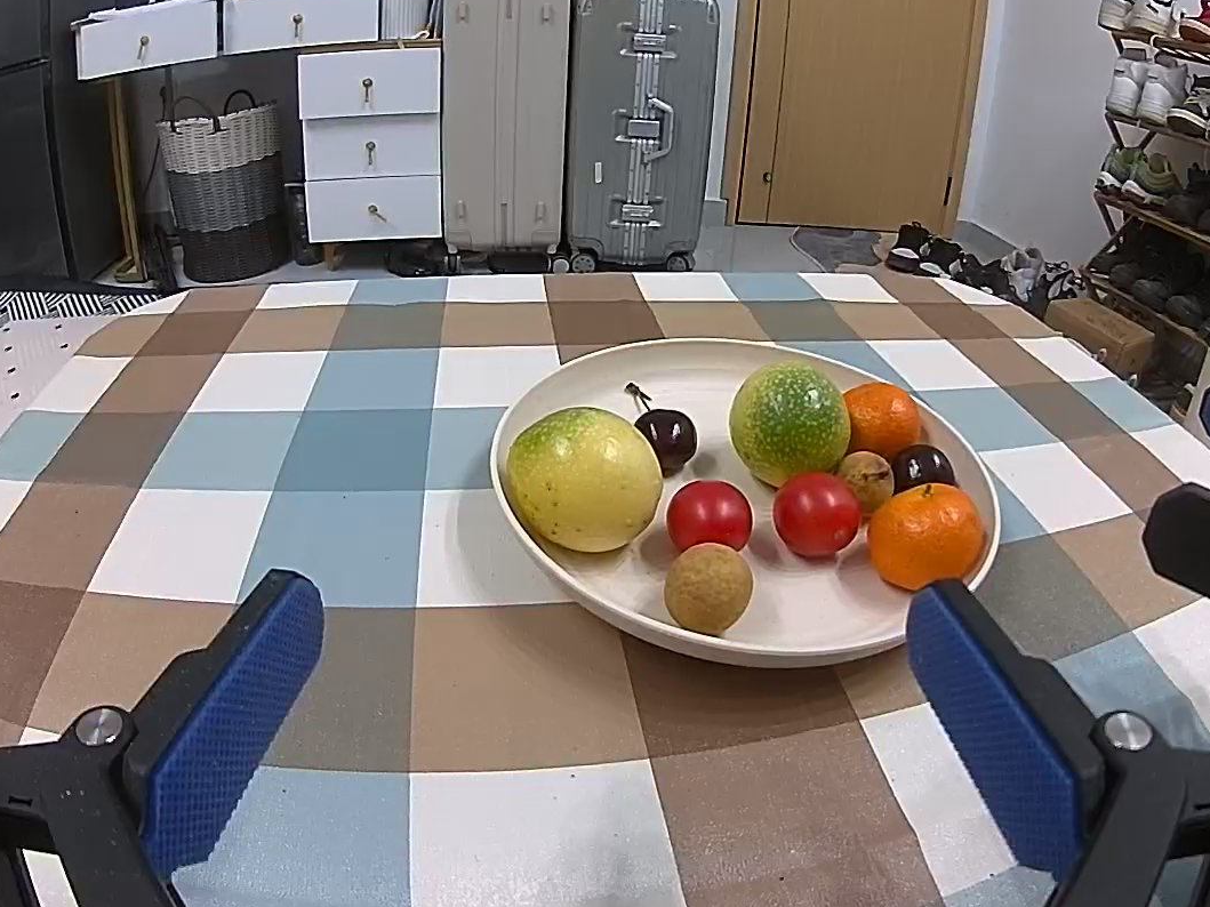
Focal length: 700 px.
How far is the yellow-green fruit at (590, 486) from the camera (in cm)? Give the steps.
Physical size: about 5.0 cm
Edge pixels: (530, 426), (638, 534)
Size in pixels = sqrt((638 - 530)^2 + (534 - 426)^2) = 153 px
Distance from the camera = focal length * physical size / size in pixels = 700 * 5.0 / 153 = 22.9 cm
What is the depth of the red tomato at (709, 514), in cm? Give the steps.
Physical size: about 2.9 cm
Edge pixels: (666, 516), (751, 514)
Size in pixels = sqrt((751 - 666)^2 + (516 - 514)^2) = 85 px
Distance from the camera = focal length * physical size / size in pixels = 700 * 2.9 / 85 = 23.9 cm
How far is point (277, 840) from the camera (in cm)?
13.4
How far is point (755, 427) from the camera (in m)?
0.262
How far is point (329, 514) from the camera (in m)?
0.253
